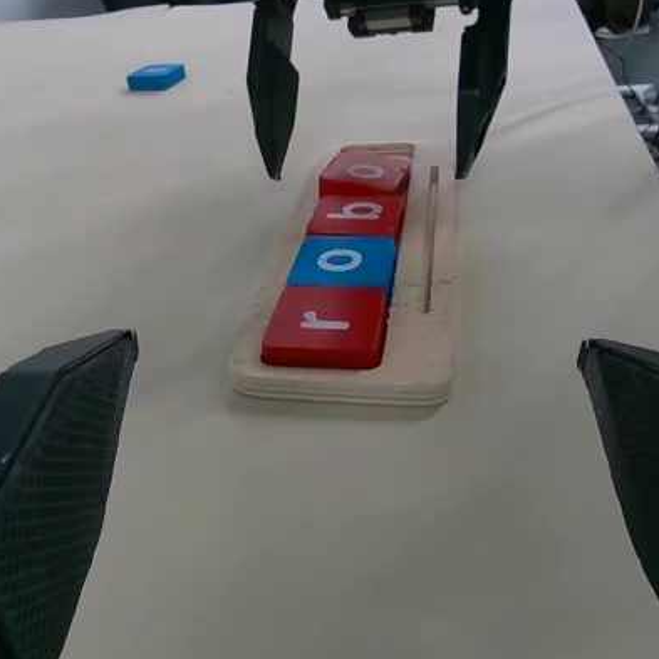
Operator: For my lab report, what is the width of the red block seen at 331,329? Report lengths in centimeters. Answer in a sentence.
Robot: The red block seen at 331,329 measures 3 cm across.
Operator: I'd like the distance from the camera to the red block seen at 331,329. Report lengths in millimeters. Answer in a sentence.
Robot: The red block seen at 331,329 has a depth from the camera of 182 mm.
